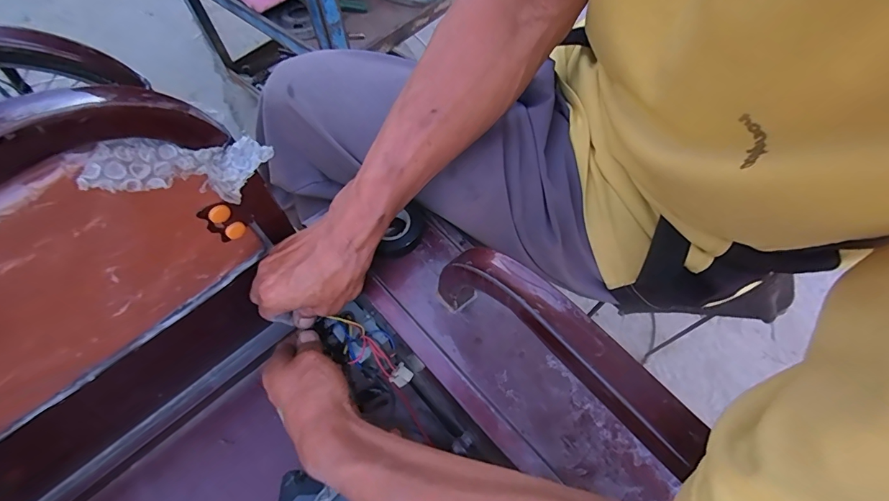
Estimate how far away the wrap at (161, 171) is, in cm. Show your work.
Edge pixels: (87, 157), (254, 172)
Actual size ≈ 11.0 cm
Apparent size = √((254 − 87)² + (172 − 157)²) = 168 px
Focal length ≈ 400 px
Distance from the camera = focal length × actual size ÷ apparent size = 400 × 11.0 ÷ 168 = 26.2 cm
